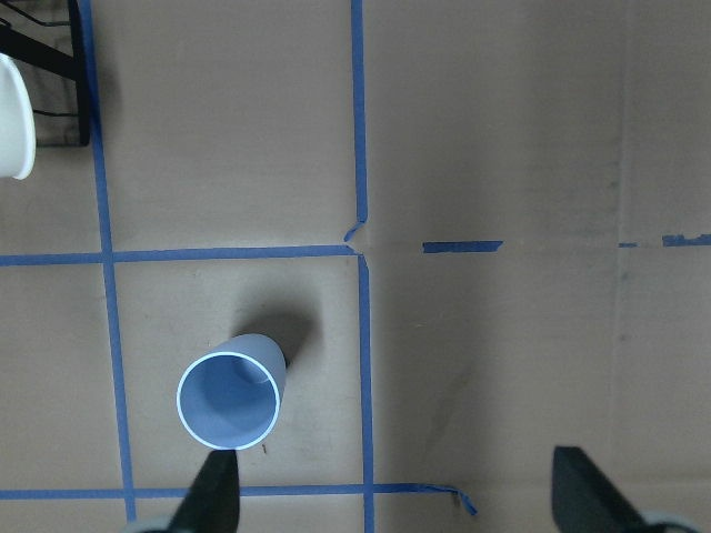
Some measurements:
required lateral move for the cup @ (x=230, y=391):
left
forward gap from the jaw tips along the tool axis to the cup @ (x=230, y=391) (centimetres):
31
